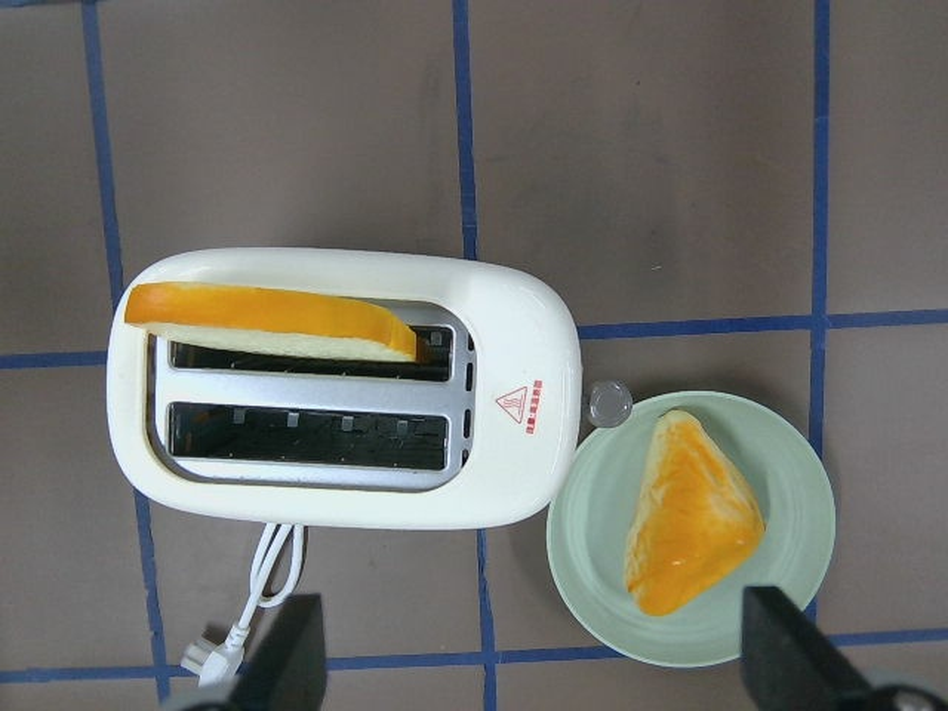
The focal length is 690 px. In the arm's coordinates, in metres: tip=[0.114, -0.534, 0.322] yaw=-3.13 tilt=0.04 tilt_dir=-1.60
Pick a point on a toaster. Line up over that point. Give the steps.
Toaster: pixel (455, 440)
Spot straight below the gripper: (503, 454)
Gap right in the picture ~ -0.023 m
Gap up in the picture ~ 0.006 m
Picture right, in the arm's axes = (cos(yaw), sin(yaw)) = (cos(-3.13), sin(-3.13)) = (-1.000, -0.012)
Picture up, in the arm's axes = (-sin(yaw), cos(yaw)) = (0.012, -1.000)
Move = gap right * picture right + gap up * picture up = -0.023 * (-1.000, -0.012) + 0.006 * (0.012, -1.000) = (0.023, -0.006) m
Target = tip + move = (0.114, -0.534) + (0.023, -0.006) = (0.137, -0.540) m
Length of the move = sqrt(0.023**2 + (-0.006)**2) = 0.024 m
Lined up to begin with (within 0.02 m)? 0.024 >= 0.02, so no
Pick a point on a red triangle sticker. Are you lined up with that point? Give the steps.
Red triangle sticker: pixel (511, 403)
Spot straight below the gripper: (503, 454)
Gap right in the picture ~ 0.004 m
Gap up in the picture ~ 0.023 m
Picture right, in the arm's axes = (cos(yaw), sin(yaw)) = (cos(-3.13), sin(-3.13)) = (-1.000, -0.012)
Picture up, in the arm's axes = (-sin(yaw), cos(yaw)) = (0.012, -1.000)
Move = gap right * picture right + gap up * picture up = 0.004 * (-1.000, -0.012) + 0.023 * (0.012, -1.000) = (-0.004, -0.023) m
Target = tip + move = (0.114, -0.534) + (-0.004, -0.023) = (0.110, -0.557) m
Length of the move = sqrt((-0.004)**2 + (-0.023)**2) = 0.023 m
Lined up (within 0.02 m)? 0.023 >= 0.02, so no
